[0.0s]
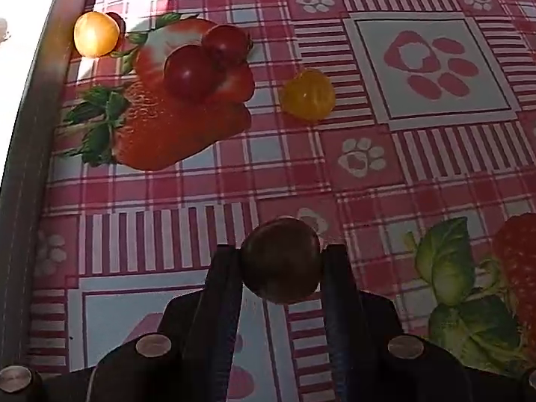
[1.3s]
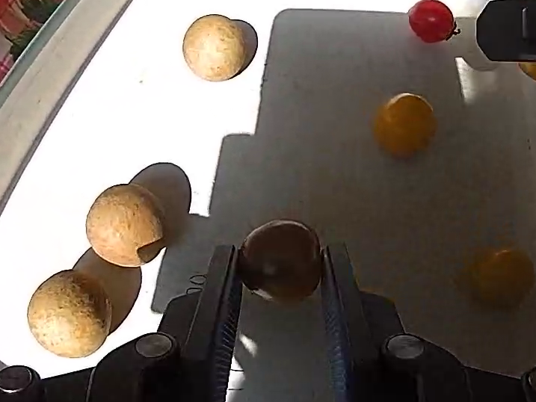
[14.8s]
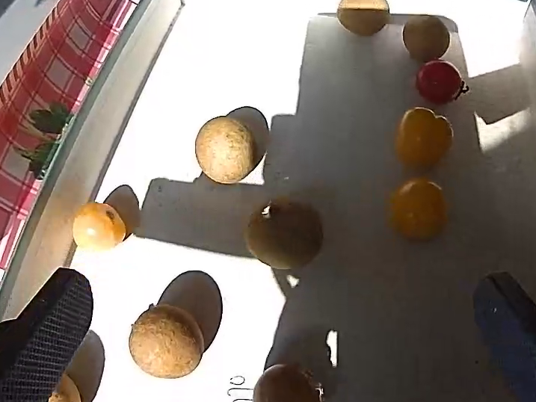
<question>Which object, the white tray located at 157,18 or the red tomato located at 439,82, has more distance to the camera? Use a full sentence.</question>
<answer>Comparing how far the white tray located at 157,18 and the red tomato located at 439,82 are from the camera, the farther is the white tray.</answer>
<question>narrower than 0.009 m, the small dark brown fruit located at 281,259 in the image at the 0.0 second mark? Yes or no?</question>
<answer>No</answer>
